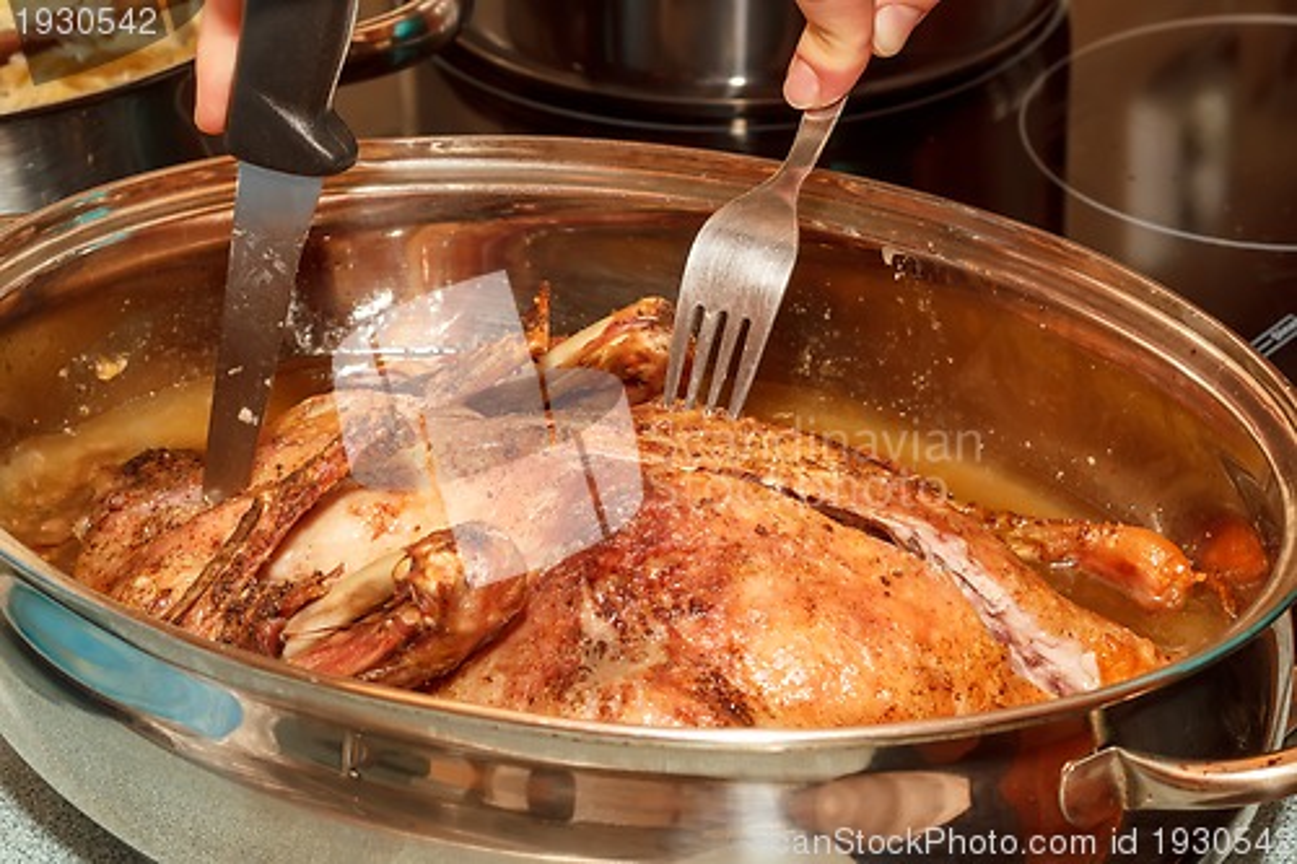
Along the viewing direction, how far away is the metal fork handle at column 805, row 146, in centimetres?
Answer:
94.6 cm
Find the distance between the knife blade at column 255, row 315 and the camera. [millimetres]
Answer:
901 mm
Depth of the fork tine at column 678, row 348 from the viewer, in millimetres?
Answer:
939 mm
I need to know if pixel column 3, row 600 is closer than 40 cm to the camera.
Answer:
No
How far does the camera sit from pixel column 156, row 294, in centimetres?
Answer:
100.8 cm
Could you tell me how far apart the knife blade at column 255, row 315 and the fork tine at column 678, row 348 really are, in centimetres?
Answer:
13.2 cm
